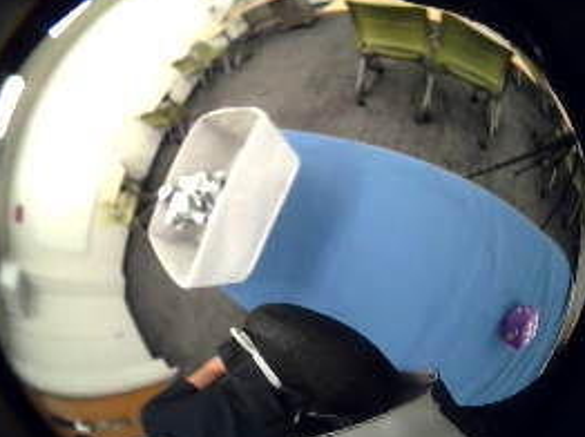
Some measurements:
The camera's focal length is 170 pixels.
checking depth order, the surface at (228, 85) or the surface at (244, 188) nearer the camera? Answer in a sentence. The surface at (244, 188) is in front.
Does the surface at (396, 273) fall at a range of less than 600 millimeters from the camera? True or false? True
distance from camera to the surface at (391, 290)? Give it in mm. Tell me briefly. Roughly 288 millimeters.
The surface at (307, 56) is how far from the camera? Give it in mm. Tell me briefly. About 1493 millimeters from the camera.
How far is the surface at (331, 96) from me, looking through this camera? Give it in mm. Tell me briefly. 1278 millimeters.
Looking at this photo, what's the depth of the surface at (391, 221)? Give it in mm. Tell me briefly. 313 millimeters.
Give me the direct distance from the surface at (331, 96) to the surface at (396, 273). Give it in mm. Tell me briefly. Around 1513 millimeters.
